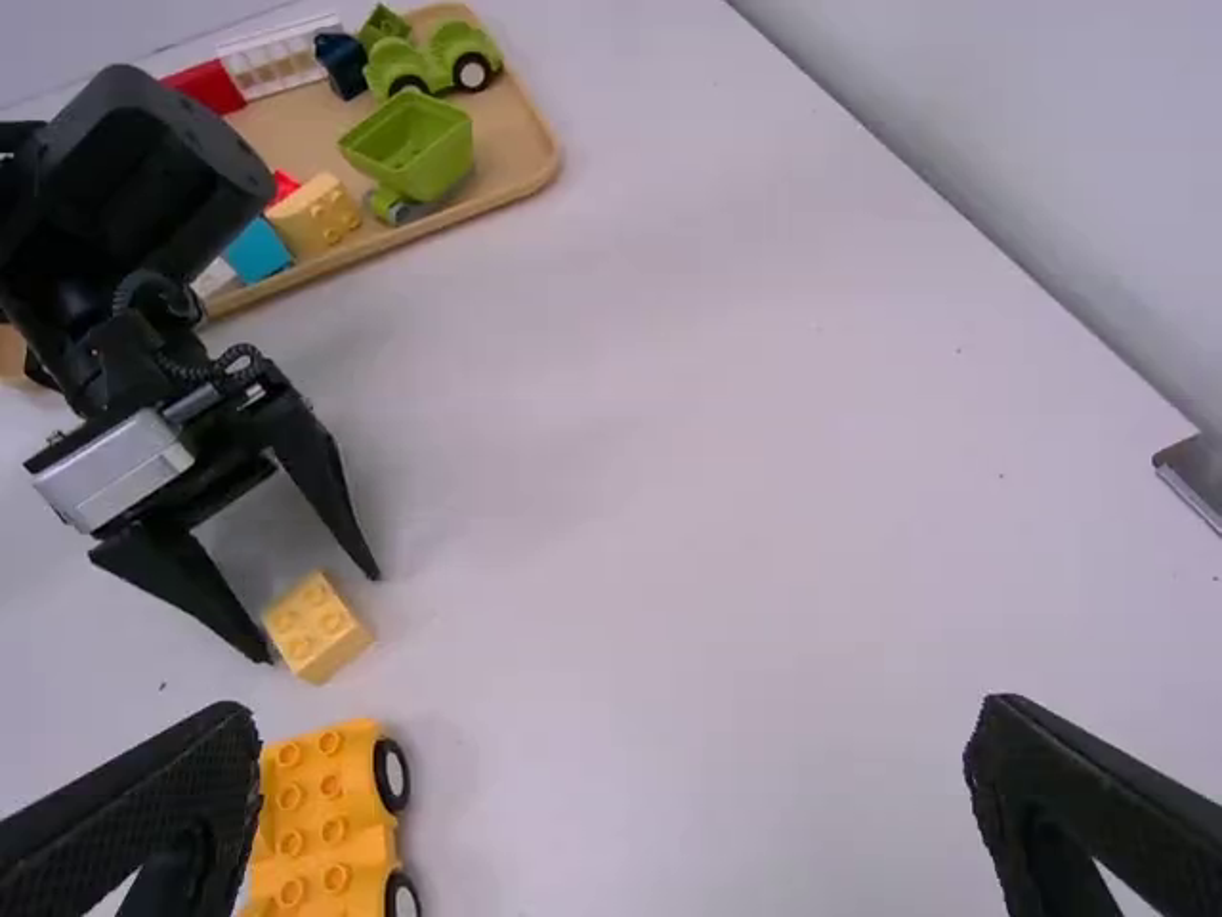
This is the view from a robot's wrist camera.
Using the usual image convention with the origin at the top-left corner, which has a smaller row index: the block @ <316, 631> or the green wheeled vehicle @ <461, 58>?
the green wheeled vehicle

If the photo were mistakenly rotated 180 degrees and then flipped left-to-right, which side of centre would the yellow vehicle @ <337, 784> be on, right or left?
left

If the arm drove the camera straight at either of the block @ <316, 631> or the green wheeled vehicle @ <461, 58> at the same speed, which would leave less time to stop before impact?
the block

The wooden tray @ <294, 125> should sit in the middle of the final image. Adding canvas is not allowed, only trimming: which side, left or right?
right

